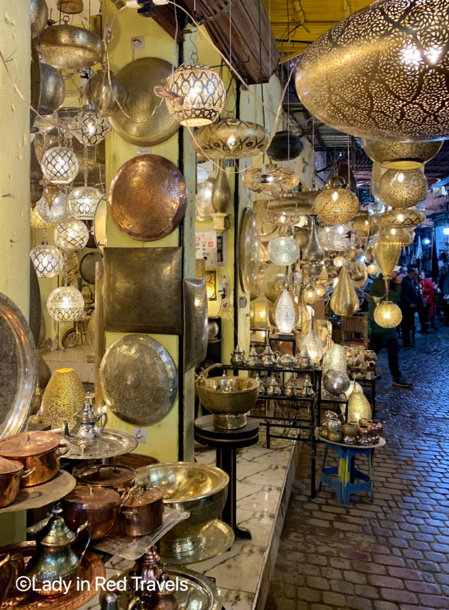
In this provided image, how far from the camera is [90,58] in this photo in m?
1.85

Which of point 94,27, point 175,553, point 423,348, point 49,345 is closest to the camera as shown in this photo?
point 175,553

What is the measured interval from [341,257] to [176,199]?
14.5 ft

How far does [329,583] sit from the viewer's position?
2.73 meters

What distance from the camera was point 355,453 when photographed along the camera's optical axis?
12.6 feet

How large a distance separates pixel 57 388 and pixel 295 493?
2476 millimetres

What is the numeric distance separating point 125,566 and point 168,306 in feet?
4.56

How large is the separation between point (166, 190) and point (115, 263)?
0.55 meters

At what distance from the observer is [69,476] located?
113 cm

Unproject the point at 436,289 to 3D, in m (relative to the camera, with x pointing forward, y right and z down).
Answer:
(17.86, 8.22, -0.61)

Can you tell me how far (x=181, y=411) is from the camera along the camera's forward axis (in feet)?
9.22

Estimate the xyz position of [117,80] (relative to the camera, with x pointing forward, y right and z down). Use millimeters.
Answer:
(2533, -588, -1233)

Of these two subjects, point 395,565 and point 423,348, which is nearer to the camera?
point 395,565

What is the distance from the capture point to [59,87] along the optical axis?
1.87 meters

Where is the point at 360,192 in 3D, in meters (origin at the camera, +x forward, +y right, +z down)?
(14.92, 4.39, -3.63)

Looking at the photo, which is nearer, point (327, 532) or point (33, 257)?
point (33, 257)

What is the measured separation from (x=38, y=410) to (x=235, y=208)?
271 centimetres

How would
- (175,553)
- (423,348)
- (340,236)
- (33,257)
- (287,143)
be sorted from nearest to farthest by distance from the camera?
1. (175,553)
2. (33,257)
3. (287,143)
4. (340,236)
5. (423,348)

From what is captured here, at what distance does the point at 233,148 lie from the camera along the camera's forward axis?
2.59 m

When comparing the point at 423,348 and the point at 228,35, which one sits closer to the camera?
the point at 228,35

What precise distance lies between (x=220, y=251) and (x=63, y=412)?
8.90 feet

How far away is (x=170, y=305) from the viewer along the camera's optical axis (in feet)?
8.96

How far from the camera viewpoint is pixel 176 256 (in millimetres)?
2736
